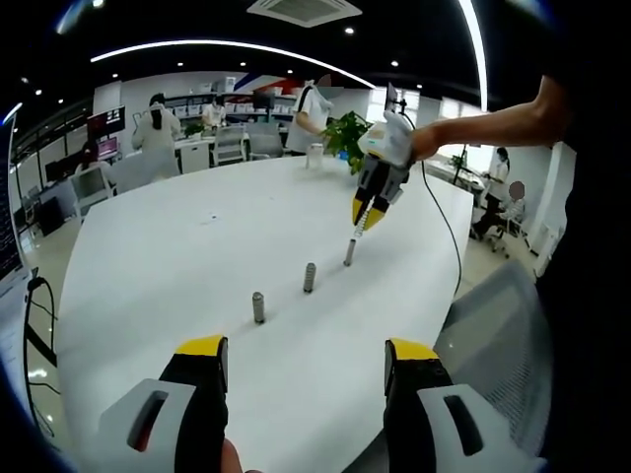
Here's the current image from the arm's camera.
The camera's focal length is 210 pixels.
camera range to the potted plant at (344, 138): 0.76 metres
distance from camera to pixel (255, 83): 4.66 metres
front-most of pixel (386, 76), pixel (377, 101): pixel (386, 76)
